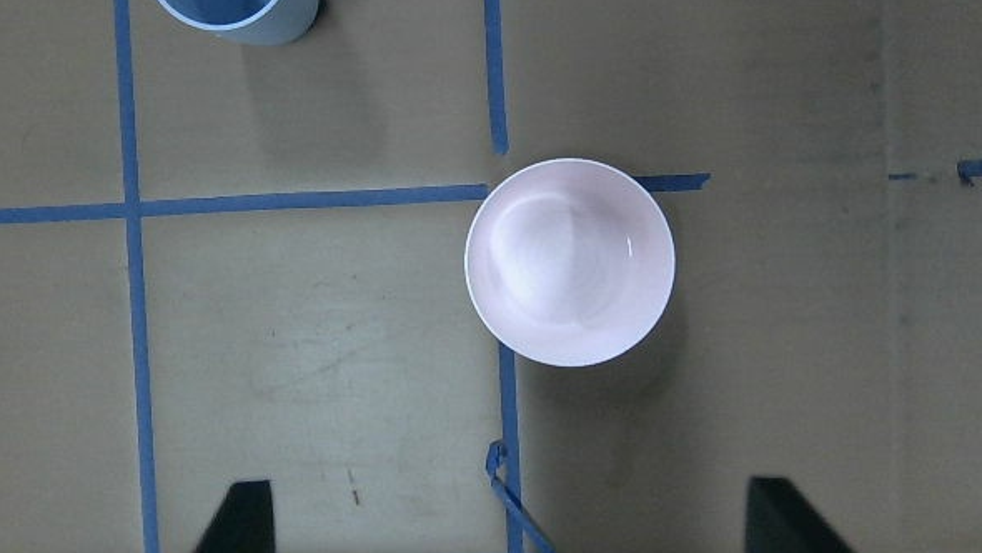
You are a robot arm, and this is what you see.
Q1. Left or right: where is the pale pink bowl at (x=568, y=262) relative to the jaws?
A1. Right.

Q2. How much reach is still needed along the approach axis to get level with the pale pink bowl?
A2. ~12.7 inches.

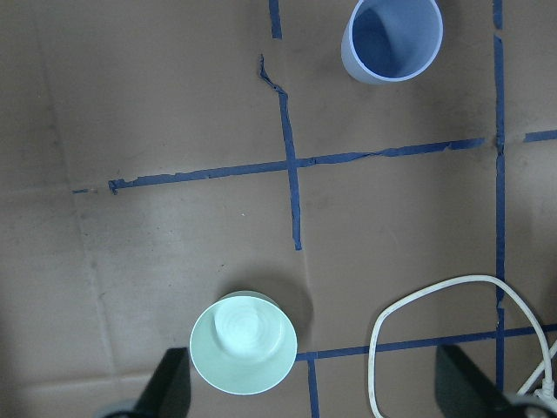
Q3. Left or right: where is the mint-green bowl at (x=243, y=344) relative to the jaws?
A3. Left.

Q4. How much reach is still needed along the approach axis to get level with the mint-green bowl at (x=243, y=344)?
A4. ~12.6 inches.

